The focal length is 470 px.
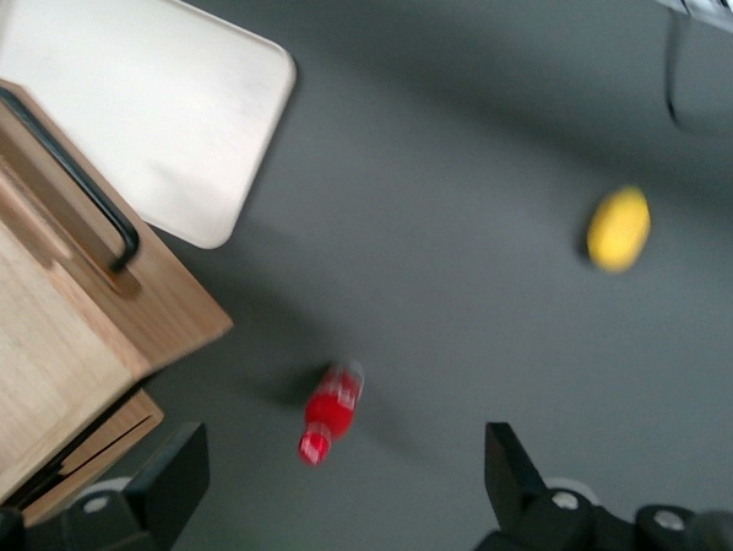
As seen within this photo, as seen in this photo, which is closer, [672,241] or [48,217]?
[48,217]

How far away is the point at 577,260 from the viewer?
1.895ft

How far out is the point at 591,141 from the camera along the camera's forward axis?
0.557 m

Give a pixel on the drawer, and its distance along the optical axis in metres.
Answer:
[47,331], 0.408 metres

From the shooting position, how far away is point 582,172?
56.3cm

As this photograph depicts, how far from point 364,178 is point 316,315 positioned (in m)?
0.187

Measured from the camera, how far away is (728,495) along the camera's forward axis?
600 millimetres

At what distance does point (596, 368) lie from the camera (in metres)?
0.594

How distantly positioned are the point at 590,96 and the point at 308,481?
24.14 inches

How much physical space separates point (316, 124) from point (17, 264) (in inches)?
13.79

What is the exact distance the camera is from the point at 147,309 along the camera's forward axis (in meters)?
0.355

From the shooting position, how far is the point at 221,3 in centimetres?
57.5

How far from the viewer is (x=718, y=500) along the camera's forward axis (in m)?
0.602

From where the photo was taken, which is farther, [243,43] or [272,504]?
[272,504]

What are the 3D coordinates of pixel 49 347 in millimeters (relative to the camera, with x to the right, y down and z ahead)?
(-276, 63, 411)

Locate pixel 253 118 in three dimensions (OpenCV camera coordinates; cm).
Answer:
(-14.2, -19.8, 59.2)

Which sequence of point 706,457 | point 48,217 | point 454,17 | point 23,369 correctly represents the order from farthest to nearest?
point 706,457 → point 454,17 → point 23,369 → point 48,217

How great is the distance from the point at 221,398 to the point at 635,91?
0.651 m
